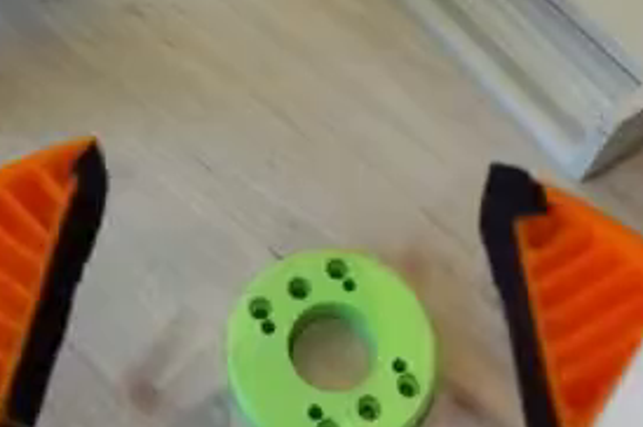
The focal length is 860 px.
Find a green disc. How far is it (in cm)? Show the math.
Location: (336, 425)
Endpoints: (228, 356), (435, 356)
Apparent size = 435 − 228 = 207 px
Real size ≈ 8.6 cm
Distance from the camera = focal length × real size / apparent size = 860 × 8.6 / 207 = 35.7 cm
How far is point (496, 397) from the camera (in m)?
0.37
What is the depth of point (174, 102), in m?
0.44
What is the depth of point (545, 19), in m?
0.43
